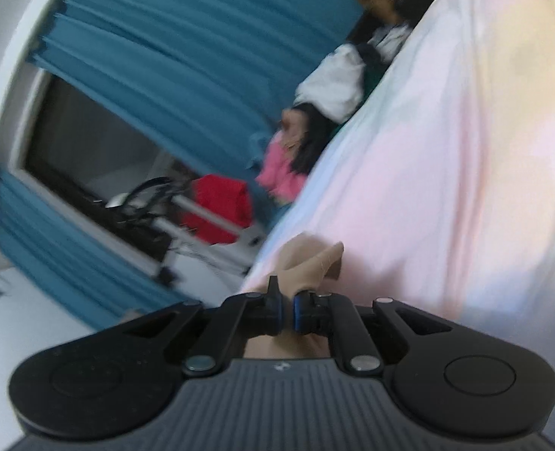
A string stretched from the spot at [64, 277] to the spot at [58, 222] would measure 1.4 ft.
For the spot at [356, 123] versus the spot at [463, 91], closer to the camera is the spot at [463, 91].
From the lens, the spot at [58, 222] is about 4.7 ft away.
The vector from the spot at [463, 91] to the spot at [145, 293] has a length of 5.8 ft.
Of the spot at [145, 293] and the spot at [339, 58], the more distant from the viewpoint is the spot at [145, 293].
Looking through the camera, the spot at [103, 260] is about 4.9 ft away.
